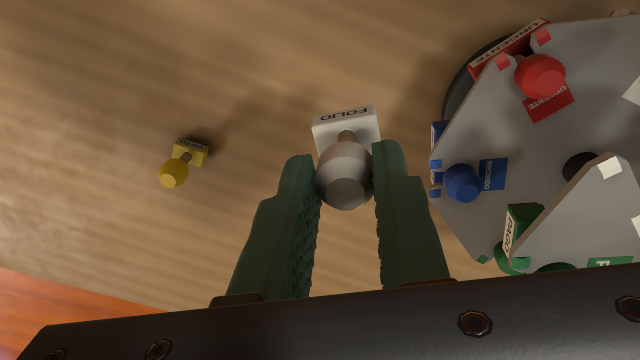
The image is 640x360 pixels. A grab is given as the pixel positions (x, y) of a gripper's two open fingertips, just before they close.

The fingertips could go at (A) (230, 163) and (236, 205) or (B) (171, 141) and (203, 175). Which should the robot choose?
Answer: B

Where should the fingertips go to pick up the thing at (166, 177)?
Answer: [[161, 147], [202, 177]]

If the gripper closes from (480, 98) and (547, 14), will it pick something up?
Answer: No

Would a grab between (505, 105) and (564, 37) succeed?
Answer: Yes

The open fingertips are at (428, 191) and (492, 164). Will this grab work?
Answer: Yes

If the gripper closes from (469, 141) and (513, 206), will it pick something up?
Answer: No

